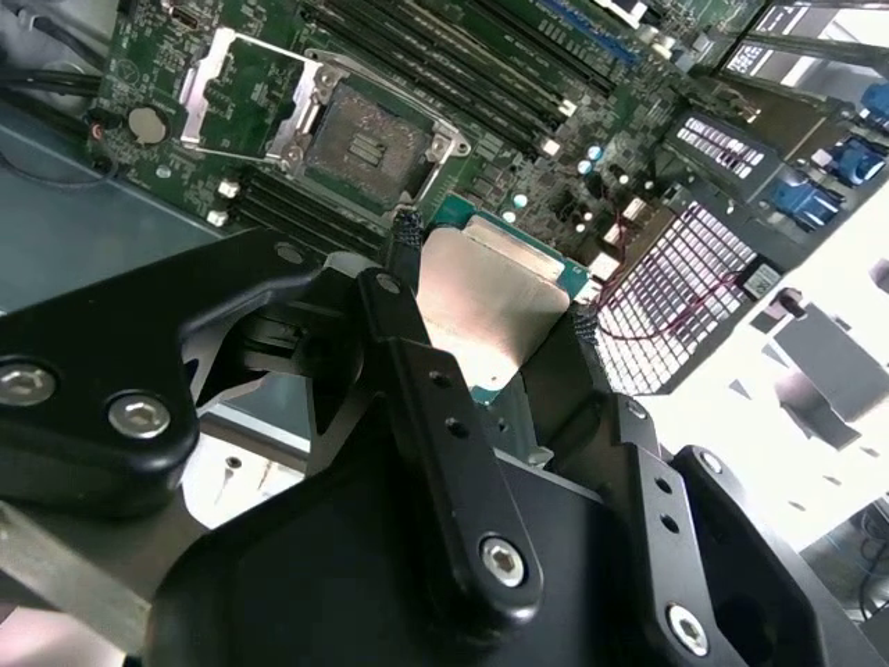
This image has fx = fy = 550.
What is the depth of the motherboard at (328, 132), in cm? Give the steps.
Real size ~ 32.1 cm
Edge pixels: (95, 132), (664, 132)
Apparent size = 664 - 95 = 569 px
Distance = focal length * real size / apparent size = 550 * 32.1 / 569 = 31.0 cm
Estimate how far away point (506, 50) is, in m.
0.290
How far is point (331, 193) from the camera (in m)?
0.331
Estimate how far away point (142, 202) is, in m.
0.325
